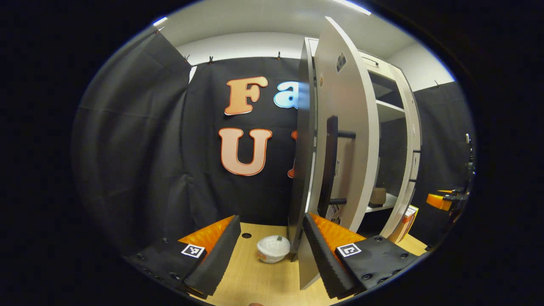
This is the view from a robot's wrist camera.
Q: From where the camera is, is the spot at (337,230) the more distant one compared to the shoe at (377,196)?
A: Nope.
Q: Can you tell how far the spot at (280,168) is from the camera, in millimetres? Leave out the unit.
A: 760
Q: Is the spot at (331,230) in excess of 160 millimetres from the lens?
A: Nope.
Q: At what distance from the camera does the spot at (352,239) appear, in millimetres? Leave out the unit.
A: 73
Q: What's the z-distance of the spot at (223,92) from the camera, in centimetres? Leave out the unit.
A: 76.3
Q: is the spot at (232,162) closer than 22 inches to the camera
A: Nope.
